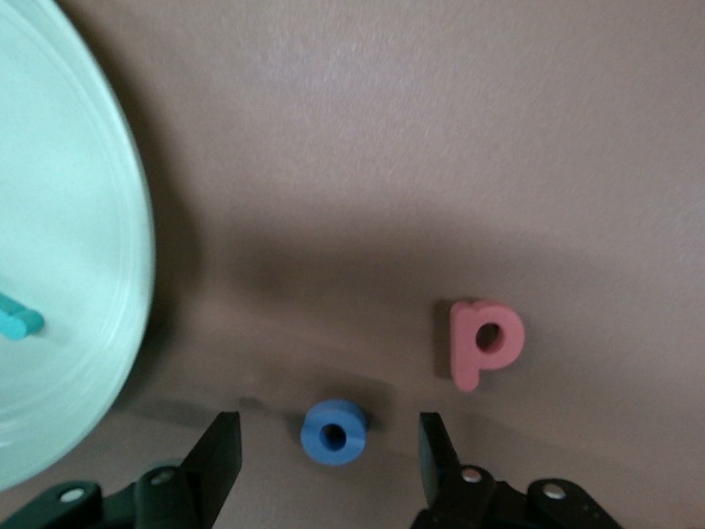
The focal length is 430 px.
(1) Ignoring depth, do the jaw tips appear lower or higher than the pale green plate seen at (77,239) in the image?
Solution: lower
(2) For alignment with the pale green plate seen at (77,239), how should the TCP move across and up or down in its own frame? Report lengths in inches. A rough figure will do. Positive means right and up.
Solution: (-3, 3)
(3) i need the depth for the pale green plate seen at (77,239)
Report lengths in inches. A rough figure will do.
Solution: 6
